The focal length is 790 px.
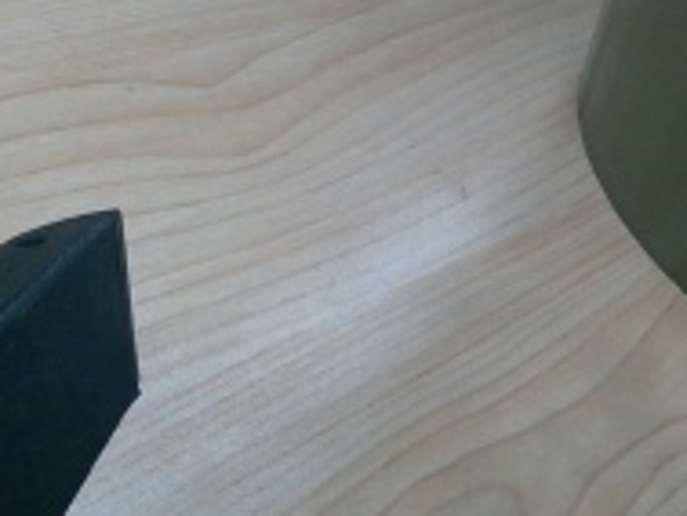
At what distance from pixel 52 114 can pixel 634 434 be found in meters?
0.139

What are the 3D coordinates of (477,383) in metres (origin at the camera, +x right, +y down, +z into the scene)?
(0.025, 0.023, 0.147)

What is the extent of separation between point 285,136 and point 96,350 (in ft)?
0.328

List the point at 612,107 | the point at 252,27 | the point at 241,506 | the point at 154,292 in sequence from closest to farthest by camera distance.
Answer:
the point at 241,506, the point at 154,292, the point at 612,107, the point at 252,27

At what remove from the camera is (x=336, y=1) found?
0.221 m

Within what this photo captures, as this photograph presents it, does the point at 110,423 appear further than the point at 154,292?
No

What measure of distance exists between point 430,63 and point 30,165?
0.102 m

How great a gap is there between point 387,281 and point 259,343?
0.029m

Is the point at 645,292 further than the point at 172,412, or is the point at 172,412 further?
the point at 645,292

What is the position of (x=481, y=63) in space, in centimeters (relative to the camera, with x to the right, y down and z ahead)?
(3.8, -5.3, 21.1)

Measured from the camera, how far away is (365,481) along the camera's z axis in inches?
5.24

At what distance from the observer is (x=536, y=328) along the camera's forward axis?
15.7 cm

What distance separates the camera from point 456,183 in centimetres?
18.1

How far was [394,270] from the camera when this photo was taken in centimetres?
16.2

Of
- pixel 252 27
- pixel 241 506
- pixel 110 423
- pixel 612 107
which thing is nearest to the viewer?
pixel 110 423

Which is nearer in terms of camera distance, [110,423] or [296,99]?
[110,423]

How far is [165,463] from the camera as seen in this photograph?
131 millimetres

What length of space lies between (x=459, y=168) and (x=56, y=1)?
0.368ft

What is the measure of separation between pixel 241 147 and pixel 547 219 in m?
0.071

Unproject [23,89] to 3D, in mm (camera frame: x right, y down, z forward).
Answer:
(-72, -38, 182)

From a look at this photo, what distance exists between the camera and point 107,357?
0.096m

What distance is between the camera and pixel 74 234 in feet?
0.297

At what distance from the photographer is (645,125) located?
0.163 metres
